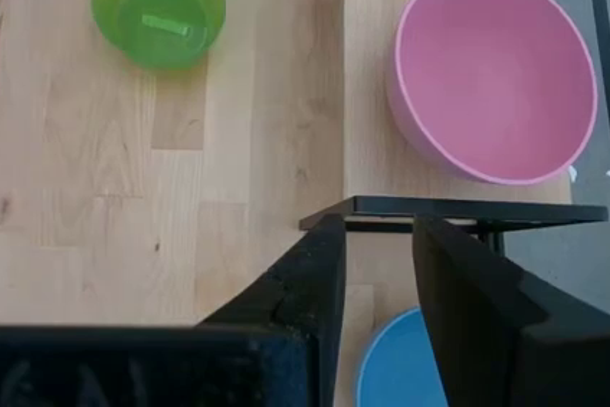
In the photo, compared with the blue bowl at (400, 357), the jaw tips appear higher.
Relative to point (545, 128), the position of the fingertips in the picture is lower.
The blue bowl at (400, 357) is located 0.38 meters from the end effector's fingertips.
